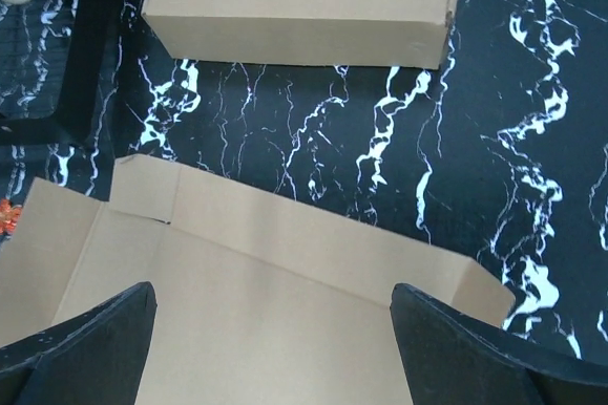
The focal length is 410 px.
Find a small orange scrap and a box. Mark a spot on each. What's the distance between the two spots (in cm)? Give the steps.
Small orange scrap: at (2, 216), depth ≈ 42.5 cm
Box: at (308, 24), depth ≈ 32.9 cm
Difference in the image plane ≈ 34.5 cm
Depth difference = 42.5 − 32.9 = 9.6 cm
Total distance = √(difference in the image plane² + depth difference²) = √(34.5² + 9.6²) = 35.8 cm
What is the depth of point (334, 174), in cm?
36.1
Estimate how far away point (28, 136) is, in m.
0.39
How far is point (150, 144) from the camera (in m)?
0.41
